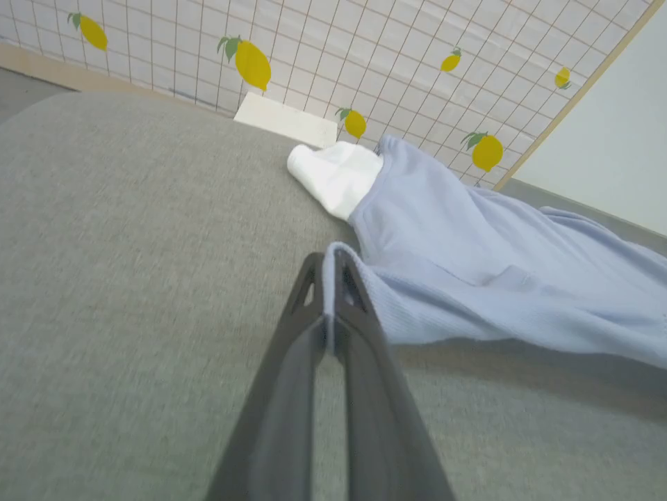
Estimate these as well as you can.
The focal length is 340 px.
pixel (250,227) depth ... 21.0 centimetres.
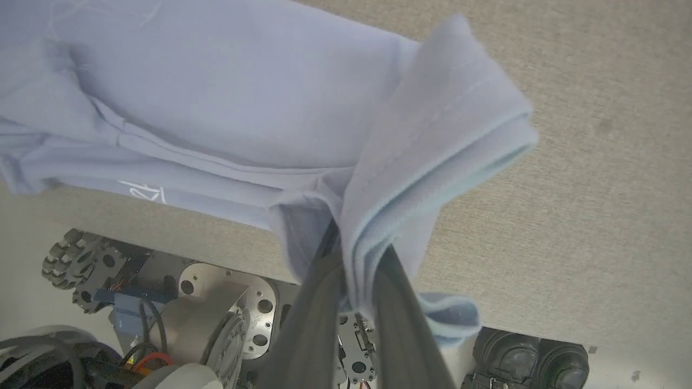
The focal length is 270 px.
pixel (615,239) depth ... 18.1 centimetres.
